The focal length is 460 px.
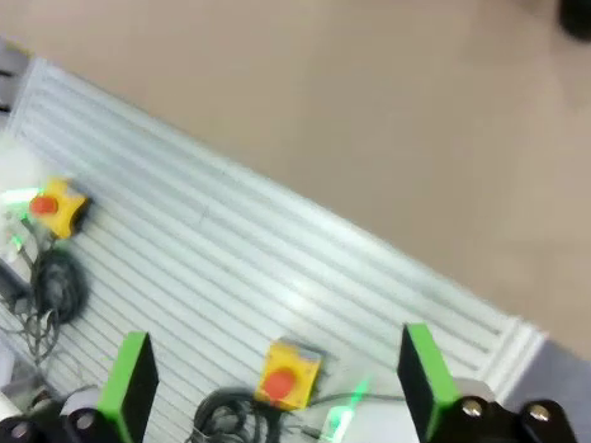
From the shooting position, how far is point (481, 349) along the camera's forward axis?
0.593 metres

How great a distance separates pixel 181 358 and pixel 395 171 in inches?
18.84

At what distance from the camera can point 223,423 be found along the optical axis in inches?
26.92

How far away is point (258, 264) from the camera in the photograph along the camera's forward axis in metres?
0.685

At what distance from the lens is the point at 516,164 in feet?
1.464

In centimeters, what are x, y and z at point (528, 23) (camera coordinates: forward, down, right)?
(42.9, -21.4, 25.9)

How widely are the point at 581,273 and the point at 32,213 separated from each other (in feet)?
2.641

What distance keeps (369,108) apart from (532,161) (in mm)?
186

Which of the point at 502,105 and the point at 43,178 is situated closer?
the point at 502,105

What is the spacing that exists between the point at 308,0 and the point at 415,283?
0.393 metres

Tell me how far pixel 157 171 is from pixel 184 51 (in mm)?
240

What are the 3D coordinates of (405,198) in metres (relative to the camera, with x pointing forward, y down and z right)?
(0.485, -0.024, 0.118)

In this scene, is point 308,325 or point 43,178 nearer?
point 308,325

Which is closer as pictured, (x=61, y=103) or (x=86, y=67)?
(x=86, y=67)

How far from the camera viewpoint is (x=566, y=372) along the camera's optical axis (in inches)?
48.68

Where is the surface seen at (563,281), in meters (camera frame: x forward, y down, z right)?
(0.437, 0.066, 0.290)

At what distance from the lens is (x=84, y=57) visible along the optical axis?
0.605 meters

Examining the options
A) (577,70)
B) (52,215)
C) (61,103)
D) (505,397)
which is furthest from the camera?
(61,103)

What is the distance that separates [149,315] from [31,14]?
565 mm

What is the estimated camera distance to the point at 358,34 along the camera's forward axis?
0.488 meters

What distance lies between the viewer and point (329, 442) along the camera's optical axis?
588 millimetres

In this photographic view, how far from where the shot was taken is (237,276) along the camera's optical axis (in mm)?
695

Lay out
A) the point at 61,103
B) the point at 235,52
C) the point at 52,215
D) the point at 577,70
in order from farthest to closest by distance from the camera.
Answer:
the point at 61,103, the point at 52,215, the point at 235,52, the point at 577,70
